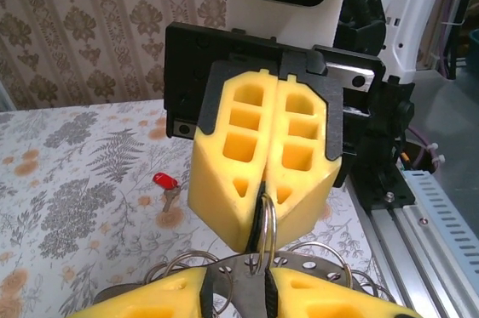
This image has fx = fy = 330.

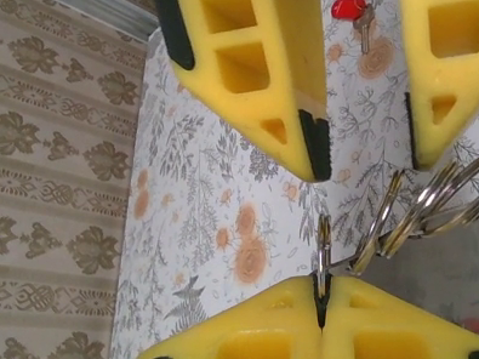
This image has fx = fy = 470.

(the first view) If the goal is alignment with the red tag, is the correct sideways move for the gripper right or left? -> left
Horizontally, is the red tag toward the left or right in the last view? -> right
